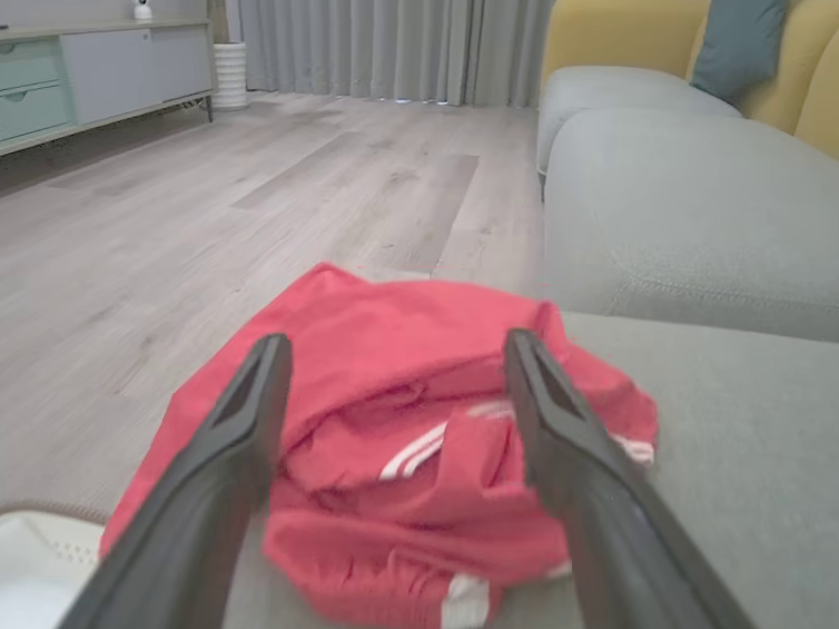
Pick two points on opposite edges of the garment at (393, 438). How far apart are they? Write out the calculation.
True size ≈ 17.7 cm
Edges: (341, 620), (439, 282)
Size in the image = √((439 − 341)² + (620 − 282)²) = 352 px
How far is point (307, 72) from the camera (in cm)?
382.4
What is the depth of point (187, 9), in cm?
314.0
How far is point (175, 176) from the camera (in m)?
2.049
